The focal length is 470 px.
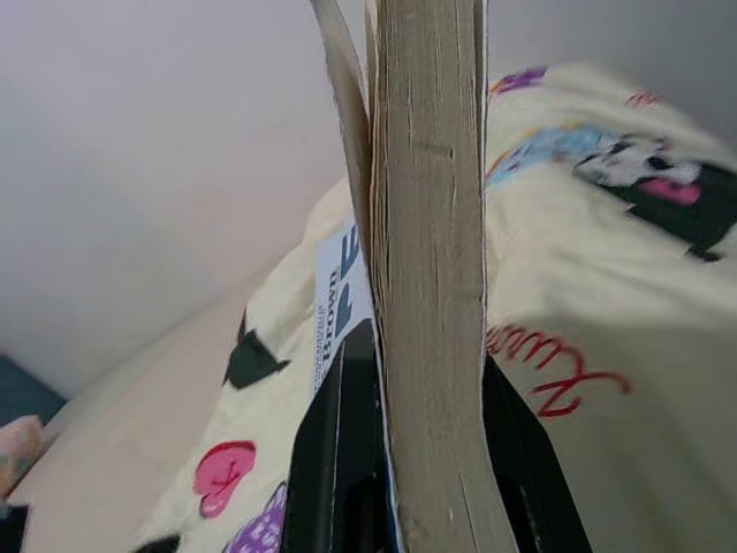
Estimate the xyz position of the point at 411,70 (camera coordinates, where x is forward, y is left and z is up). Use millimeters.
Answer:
(82, -7, 35)

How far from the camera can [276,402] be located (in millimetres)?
460

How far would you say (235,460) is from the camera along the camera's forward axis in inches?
16.77

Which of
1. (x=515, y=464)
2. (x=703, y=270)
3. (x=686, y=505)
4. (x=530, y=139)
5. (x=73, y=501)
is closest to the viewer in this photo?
(x=515, y=464)

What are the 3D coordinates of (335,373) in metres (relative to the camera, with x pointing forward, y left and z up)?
(0.082, 0.006, -0.018)

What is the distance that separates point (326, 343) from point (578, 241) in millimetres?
228

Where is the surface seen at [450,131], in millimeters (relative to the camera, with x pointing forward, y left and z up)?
(81, -14, 24)

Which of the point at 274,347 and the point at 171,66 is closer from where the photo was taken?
the point at 274,347

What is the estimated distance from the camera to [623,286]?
278mm

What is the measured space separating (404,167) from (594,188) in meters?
0.336

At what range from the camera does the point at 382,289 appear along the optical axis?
0.073 metres

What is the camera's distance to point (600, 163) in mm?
391

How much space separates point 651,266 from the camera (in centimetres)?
27.9

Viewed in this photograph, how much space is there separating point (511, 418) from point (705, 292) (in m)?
0.229

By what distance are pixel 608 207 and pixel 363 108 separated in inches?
11.72

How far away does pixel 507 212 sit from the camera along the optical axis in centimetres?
38.5

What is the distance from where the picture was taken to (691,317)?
9.22 inches

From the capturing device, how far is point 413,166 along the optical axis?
0.079 meters

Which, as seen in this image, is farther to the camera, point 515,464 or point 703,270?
point 703,270

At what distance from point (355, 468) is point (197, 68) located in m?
0.986

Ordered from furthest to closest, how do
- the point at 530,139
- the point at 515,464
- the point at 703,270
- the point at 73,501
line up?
the point at 73,501 > the point at 530,139 > the point at 703,270 > the point at 515,464

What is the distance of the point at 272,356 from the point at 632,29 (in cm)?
86.0

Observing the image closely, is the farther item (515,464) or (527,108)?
(527,108)
